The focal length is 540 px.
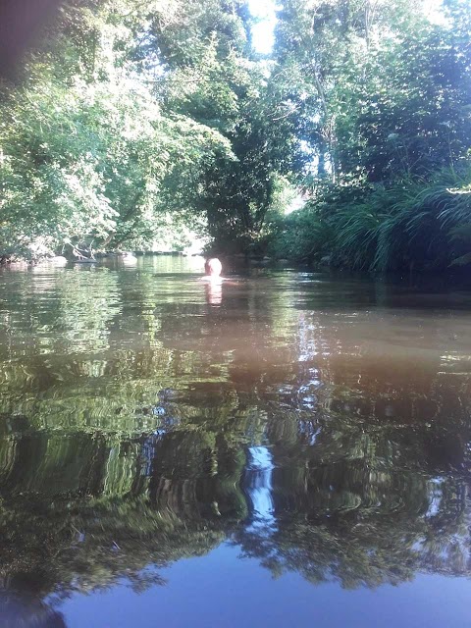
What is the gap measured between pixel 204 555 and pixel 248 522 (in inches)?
8.1

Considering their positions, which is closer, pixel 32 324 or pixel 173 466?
pixel 173 466

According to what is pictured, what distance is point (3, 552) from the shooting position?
1.52 metres

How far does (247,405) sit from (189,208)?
80.2ft

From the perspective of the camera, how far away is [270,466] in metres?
2.07

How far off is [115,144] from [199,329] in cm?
1194

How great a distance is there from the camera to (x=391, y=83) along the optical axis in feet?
52.2

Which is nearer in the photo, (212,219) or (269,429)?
(269,429)

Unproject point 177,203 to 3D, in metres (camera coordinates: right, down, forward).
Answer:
(-2.82, -5.33, 26.02)

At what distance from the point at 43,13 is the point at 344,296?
5.82 m

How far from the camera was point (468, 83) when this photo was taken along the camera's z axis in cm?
1392

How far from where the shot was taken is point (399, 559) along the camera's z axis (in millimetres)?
1507

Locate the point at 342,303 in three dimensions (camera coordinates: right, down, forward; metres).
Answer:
(1.38, -0.13, 6.94)

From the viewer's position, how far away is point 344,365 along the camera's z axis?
3.62 m

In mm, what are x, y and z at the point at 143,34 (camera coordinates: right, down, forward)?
(-3245, -9874, 19047)

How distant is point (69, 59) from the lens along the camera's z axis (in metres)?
11.2

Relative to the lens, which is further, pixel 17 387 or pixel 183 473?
pixel 17 387

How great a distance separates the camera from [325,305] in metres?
6.75

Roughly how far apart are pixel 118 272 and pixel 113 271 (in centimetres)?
56

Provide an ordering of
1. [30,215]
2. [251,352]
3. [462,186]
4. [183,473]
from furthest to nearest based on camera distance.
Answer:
[30,215] → [462,186] → [251,352] → [183,473]

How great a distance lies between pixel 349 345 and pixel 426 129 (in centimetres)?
1274

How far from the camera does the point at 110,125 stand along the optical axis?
14.1 m

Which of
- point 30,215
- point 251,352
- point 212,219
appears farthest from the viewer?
point 212,219
